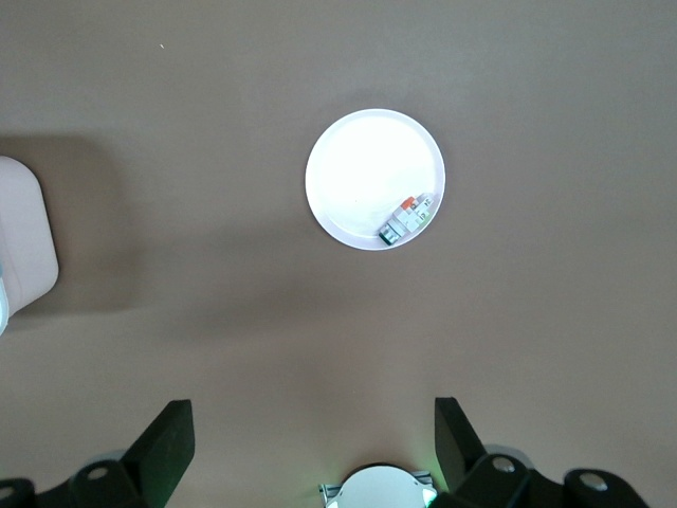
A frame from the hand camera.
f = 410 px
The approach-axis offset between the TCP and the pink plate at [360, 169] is 40.5 centimetres.
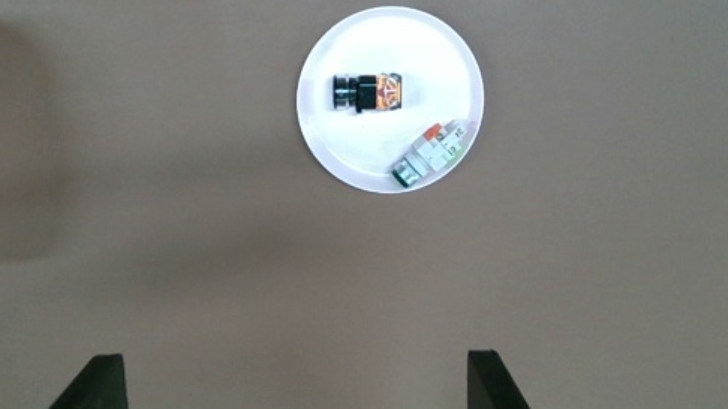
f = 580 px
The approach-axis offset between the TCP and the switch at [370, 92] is 40.5 centimetres.
